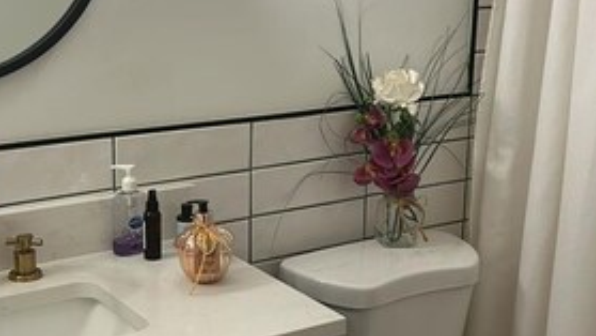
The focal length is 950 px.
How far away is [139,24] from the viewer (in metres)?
1.72

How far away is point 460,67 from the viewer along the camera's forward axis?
216cm

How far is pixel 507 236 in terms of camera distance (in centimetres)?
212

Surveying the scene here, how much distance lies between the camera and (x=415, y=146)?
1.99 metres

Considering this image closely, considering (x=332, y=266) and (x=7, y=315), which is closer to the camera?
(x=7, y=315)

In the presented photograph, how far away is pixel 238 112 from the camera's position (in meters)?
1.88

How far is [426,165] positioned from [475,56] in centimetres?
28

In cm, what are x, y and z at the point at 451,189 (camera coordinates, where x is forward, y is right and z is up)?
(221, 36, -5)

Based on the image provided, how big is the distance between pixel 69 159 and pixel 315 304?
0.51 m

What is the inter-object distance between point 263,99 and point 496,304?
73 centimetres

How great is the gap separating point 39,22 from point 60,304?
0.48 meters

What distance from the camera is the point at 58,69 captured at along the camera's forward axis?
1653mm

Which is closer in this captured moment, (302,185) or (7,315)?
(7,315)

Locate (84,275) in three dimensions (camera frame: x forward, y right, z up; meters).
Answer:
(1.65, -0.37, -0.19)

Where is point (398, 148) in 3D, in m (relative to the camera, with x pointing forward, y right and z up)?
(1.93, 0.20, 0.04)

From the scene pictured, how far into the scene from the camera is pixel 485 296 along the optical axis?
2160mm

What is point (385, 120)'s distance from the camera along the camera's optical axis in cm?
195

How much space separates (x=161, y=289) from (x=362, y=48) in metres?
0.71

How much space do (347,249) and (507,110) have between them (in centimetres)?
47

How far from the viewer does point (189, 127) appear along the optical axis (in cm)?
181
